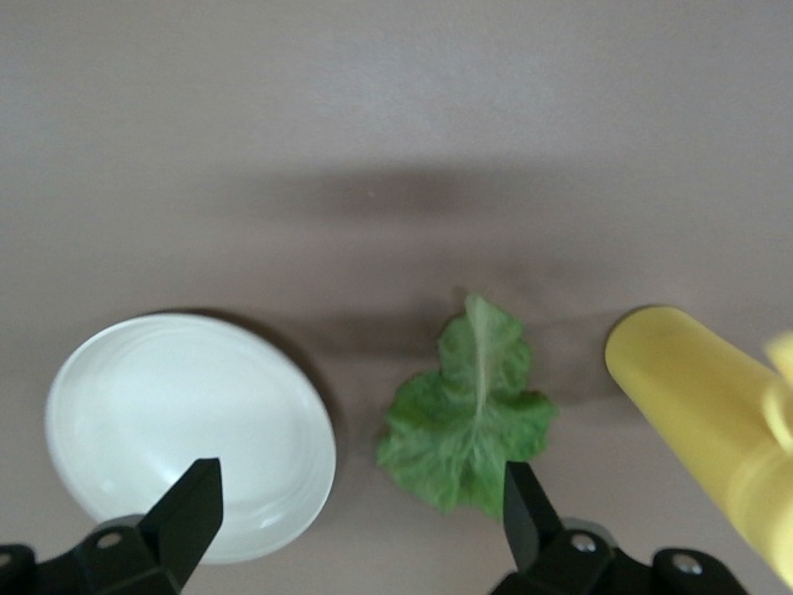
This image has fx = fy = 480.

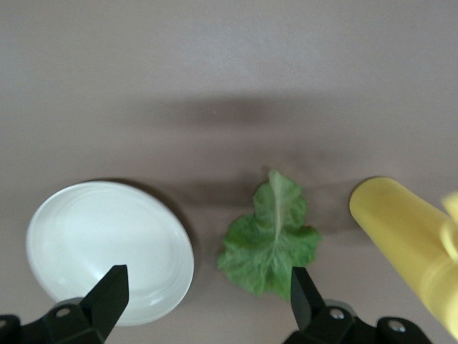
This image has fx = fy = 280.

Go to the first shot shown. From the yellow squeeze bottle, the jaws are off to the left as seen in the photo.
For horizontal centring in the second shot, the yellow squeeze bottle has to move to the left.
